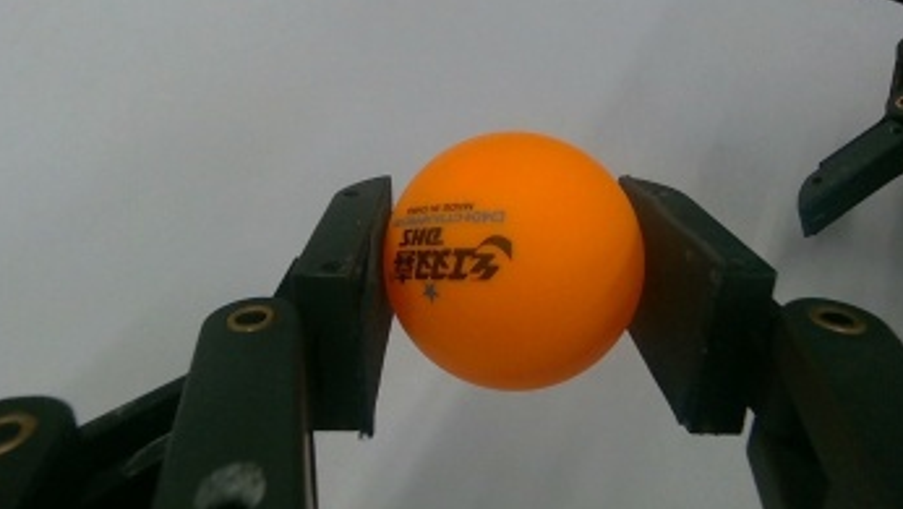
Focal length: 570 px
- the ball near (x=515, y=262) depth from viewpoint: 8.2 centimetres.
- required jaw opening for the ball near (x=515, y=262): 4.1 centimetres.
